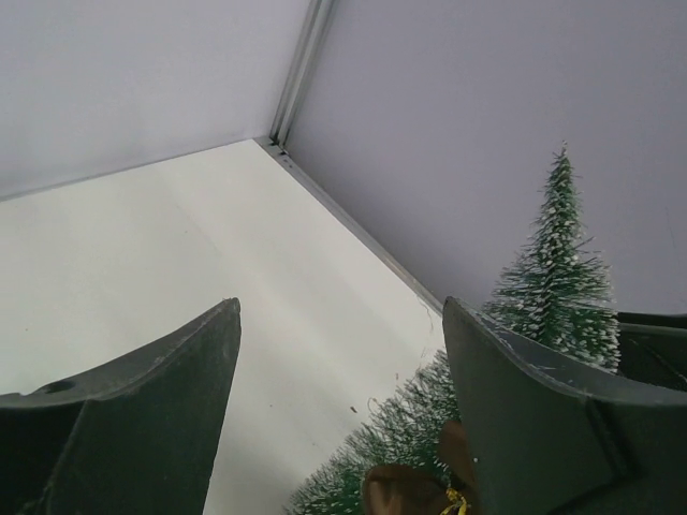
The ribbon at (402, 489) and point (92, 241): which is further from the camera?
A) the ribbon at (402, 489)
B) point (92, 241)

B)

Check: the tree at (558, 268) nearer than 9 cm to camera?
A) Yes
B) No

B)

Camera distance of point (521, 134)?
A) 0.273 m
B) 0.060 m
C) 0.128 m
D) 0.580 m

D)

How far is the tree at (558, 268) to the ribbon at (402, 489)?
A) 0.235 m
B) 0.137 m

B)

